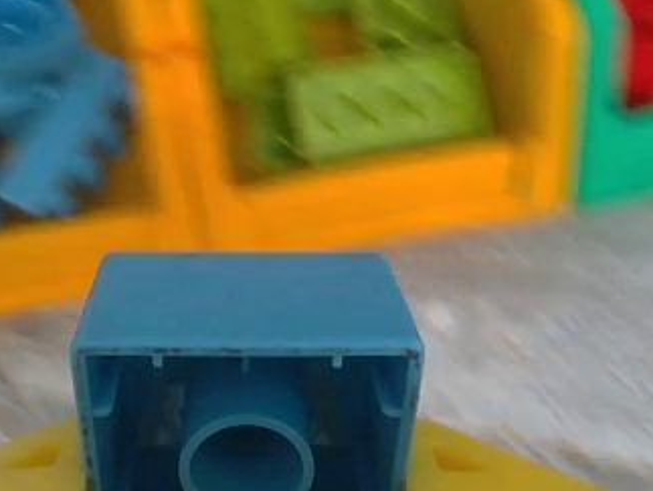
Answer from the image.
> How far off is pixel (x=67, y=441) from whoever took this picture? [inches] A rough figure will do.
The camera is 3 in from pixel (x=67, y=441).
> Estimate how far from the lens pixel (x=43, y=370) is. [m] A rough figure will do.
Its depth is about 0.28 m.
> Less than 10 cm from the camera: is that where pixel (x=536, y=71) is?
no
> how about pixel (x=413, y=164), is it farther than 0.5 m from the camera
no
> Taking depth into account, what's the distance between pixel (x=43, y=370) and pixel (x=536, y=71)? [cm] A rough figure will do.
That's roughly 19 cm.
